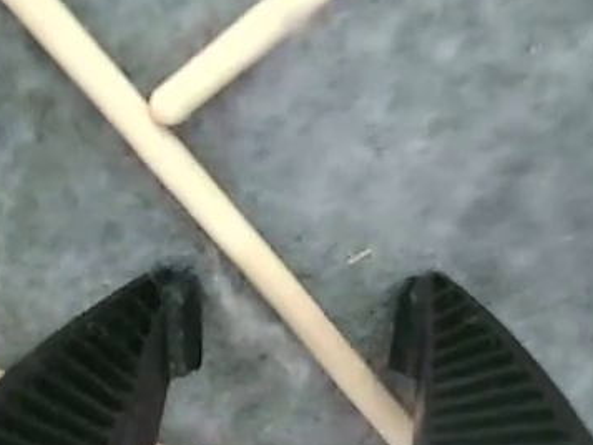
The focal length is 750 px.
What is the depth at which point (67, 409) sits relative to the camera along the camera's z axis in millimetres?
93

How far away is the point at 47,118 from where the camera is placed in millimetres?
106

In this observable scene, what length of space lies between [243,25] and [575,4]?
0.153ft

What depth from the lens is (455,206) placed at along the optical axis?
4.60 inches

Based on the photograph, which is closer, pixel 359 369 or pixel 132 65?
pixel 132 65

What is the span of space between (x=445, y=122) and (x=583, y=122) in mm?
21

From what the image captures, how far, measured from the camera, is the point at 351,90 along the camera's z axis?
107 millimetres

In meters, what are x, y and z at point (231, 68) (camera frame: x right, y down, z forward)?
(-0.009, -0.021, 0.102)

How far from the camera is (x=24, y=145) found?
0.107 m

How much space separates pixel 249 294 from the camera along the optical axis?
12.1 centimetres

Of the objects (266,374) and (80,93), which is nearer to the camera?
(80,93)

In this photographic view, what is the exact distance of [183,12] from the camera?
100mm

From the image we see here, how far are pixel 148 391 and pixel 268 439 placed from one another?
36 millimetres

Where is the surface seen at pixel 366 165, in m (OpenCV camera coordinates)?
(0.010, -0.009, 0.112)

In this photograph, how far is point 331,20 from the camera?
10.3cm

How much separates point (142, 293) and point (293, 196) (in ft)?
0.090

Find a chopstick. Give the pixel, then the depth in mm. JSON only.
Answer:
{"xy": [44, 25], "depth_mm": 99}
